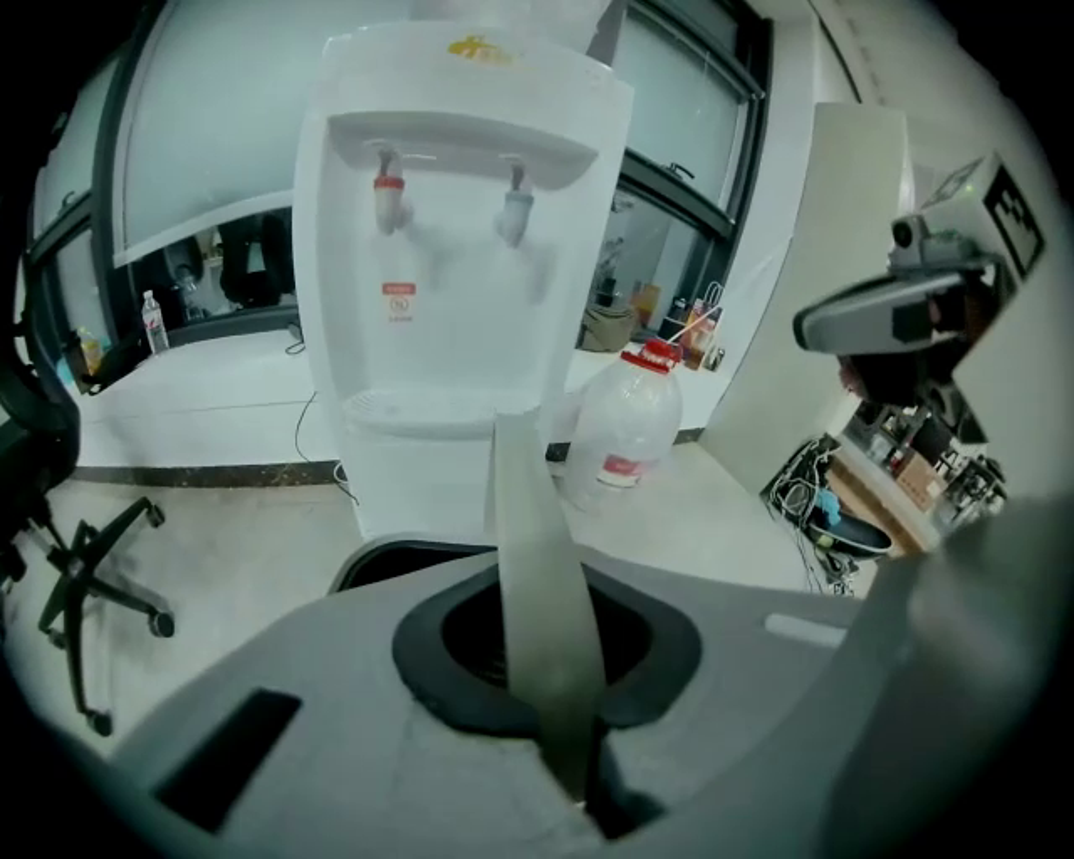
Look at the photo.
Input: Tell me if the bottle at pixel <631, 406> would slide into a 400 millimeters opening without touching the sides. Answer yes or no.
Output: Yes
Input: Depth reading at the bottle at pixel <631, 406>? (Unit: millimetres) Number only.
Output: 547
